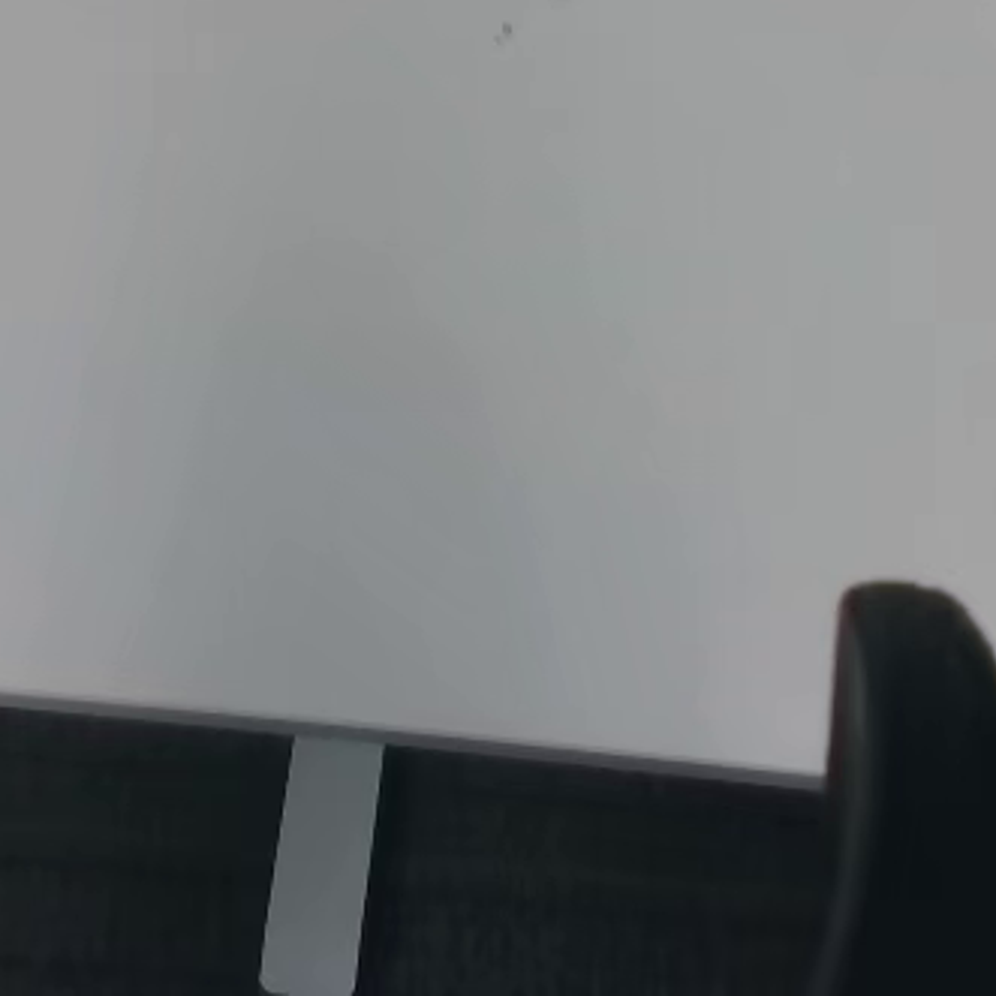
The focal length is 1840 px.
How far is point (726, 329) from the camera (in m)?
0.513
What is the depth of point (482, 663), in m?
0.474
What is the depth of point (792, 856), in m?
1.243
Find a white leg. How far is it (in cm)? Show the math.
Position in the image: (311, 952)
Opposite edges: (279, 864), (366, 874)
Apparent span = √((366 - 279)² + (874 - 864)²) = 88 px
Actual span ≈ 5.8 cm
Distance from the camera = focal length · actual span / apparent span = 1840 · 5.8 / 88 = 121.3 cm
